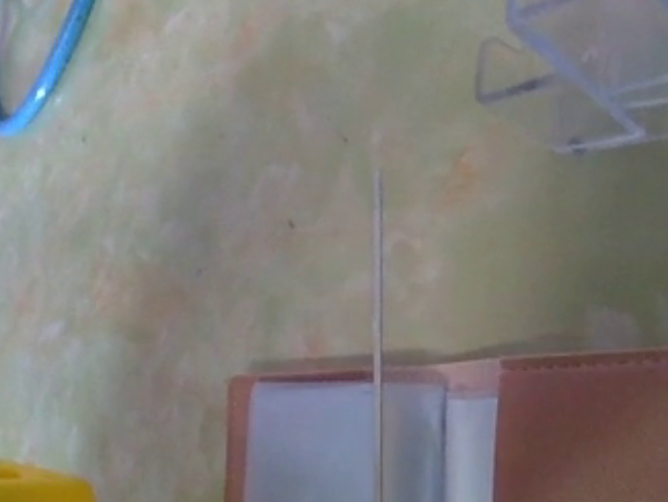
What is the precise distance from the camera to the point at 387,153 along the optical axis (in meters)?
0.209

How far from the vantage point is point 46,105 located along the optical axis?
43.2cm

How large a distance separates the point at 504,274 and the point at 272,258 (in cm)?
8.9

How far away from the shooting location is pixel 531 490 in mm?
152

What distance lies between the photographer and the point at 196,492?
251mm

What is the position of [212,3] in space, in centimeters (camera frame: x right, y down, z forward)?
(-4.4, -9.0, 30.2)

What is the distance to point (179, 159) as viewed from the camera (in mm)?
300

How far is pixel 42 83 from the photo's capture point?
1.381ft

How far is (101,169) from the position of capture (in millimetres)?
357

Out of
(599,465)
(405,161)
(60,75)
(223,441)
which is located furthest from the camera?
(60,75)

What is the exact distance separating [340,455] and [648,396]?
7.7cm

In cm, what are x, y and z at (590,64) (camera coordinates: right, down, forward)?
(5.3, -3.8, 16.4)

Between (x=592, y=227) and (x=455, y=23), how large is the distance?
6.9 centimetres

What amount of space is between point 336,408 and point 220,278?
0.279ft

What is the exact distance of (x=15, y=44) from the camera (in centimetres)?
49.6

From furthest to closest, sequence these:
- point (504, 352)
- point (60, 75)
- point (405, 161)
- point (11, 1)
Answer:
point (11, 1), point (60, 75), point (405, 161), point (504, 352)

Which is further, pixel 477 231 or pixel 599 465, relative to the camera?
pixel 477 231

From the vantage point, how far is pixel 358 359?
20.3 centimetres

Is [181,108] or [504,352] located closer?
[504,352]

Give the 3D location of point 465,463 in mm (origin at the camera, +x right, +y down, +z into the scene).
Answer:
(28, 45, 167)

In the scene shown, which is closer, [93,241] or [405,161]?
[405,161]

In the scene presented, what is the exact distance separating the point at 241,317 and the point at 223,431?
0.035 meters

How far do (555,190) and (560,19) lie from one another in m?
0.038
